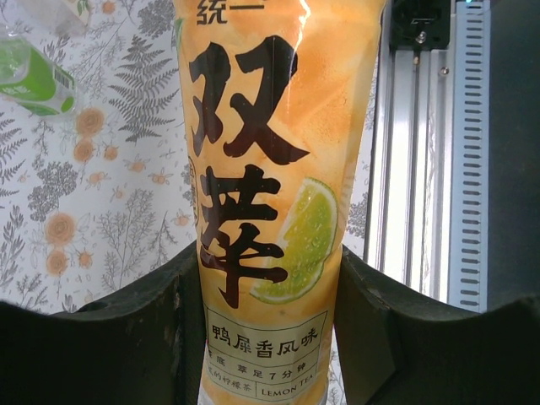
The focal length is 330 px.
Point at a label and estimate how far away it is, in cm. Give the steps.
Pixel: (267, 364)
Edges: (207, 353), (318, 357)
Apparent size = √((318 − 207)² + (357 − 353)²) = 111 px
True size ≈ 4.1 cm
Depth = focal length × true size ÷ apparent size = 330 × 4.1 ÷ 111 = 12.2 cm
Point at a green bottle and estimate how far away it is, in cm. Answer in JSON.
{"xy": [35, 82], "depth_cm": 36.5}
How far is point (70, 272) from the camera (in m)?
0.41
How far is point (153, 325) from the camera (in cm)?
7.7
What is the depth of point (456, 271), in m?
0.36
